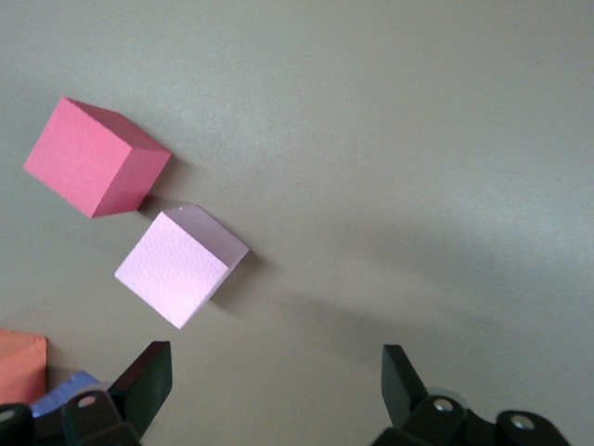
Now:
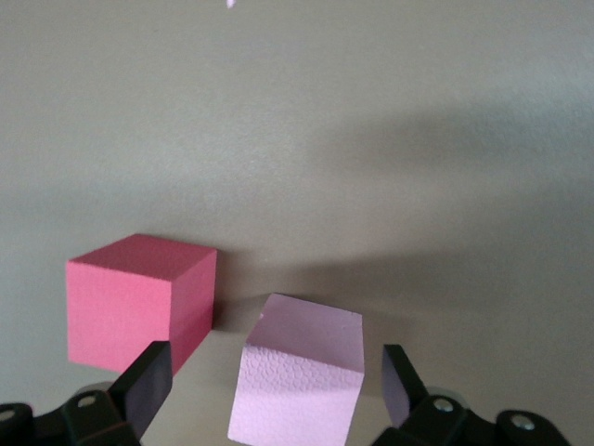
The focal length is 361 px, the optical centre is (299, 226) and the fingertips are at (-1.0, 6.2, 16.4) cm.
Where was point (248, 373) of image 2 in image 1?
[152, 234]
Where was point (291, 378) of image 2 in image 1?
[179, 250]
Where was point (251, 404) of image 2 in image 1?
[143, 257]
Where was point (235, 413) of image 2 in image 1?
[128, 259]
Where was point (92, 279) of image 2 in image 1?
[75, 117]
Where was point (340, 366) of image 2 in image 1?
[216, 256]
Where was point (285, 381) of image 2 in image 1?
[174, 250]
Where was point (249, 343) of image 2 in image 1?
[164, 214]
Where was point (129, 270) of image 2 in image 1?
[105, 125]
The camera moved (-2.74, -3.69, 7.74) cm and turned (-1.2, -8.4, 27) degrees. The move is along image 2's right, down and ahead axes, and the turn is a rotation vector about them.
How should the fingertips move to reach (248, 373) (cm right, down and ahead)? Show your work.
In image 1: (152, 234)
Lens distortion: small
Corrected for the turn = (152, 234) rotated by (1.2, 8.4, -27) degrees = (226, 277)
Parallax in y = 277 - 373 = -96 px
Pixels from centre = 277 - 226 = 51 px
Depth = (focal length · move down - pixels from centre · move ahead) / parallax = (361 · (-3.69) - 51 · 7.74) / (-96) = (-1332.09 - 394.74) / (-96) = -1726.83 / (-96) = 18.0 cm
Right of the camera = (x - centre x) · depth / focal length = (248 - 299) · 18.0 / 361 = -2.5 cm
Down from the camera = (y - centre y) · depth / focal length = (373 - 226) · 18.0 / 361 = 7.3 cm
Offset = (right, down, depth) - fingertips = (-2.5, 7.3, 18.0) - (-1.0, 6.2, 16.4) = (-1.5, 1.1, 1.6) cm
Would closing now pinch that exact spot? maybe
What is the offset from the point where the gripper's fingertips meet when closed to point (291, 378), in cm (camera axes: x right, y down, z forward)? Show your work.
In image 1: (179, 250)
Lens distortion: small
Corrected for the turn = (179, 250) rotated by (1.2, 8.4, -27) degrees = (255, 280)
Parallax in y = 280 - 378 = -98 px
Pixels from centre = 280 - 226 = 54 px
Depth = (focal length · move down - pixels from centre · move ahead) / parallax = (361 · (-3.69) - 54 · 7.74) / (-98) = (-1332.09 - 417.96) / (-98) = -1750.05 / (-98) = 17.9 cm
Right of the camera = (x - centre x) · depth / focal length = (291 - 299) · 17.9 / 361 = -0.4 cm
Down from the camera = (y - centre y) · depth / focal length = (378 - 226) · 17.9 / 361 = 7.5 cm
Offset = (right, down, depth) - fingertips = (-0.4, 7.5, 17.9) - (-1.0, 6.2, 16.4) = (0.6, 1.3, 1.5) cm
Would closing now pinch that exact spot? maybe
